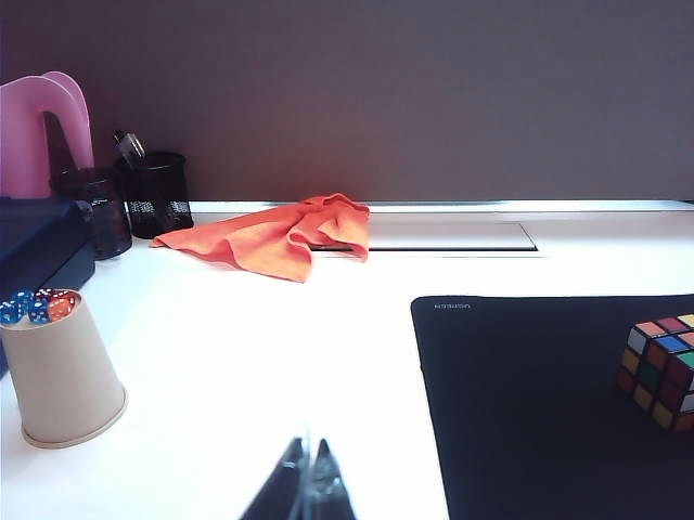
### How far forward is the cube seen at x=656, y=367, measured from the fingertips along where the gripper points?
about 21.1 centimeters

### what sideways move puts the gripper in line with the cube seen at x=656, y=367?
right: 22.3 centimeters

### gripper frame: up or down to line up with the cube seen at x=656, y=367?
down

